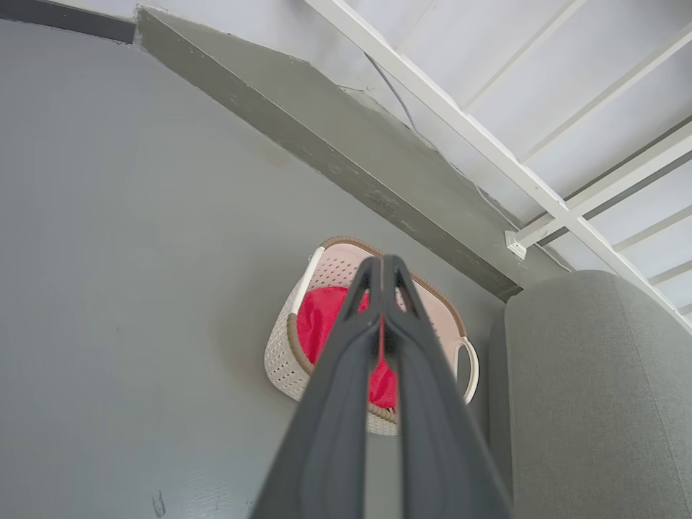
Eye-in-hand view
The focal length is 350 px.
**Question:** between point column 506, row 161 and point column 98, row 311 which is further from camera
**Answer:** point column 506, row 161

**Question:** What depth would a depth sensor at the camera report for point column 97, row 209 (inches)?
**Answer:** 19.3

**Question:** Say how far point column 97, row 209 is from point column 332, row 254. Measure in inches.
**Answer:** 13.0

**Question:** 51 inches — is point column 306, row 172 closer than that to the camera? Answer yes or no.
**Answer:** Yes.

**Question:** Can you tell how far point column 332, row 254 is from the camera (inches)?
**Answer:** 21.0

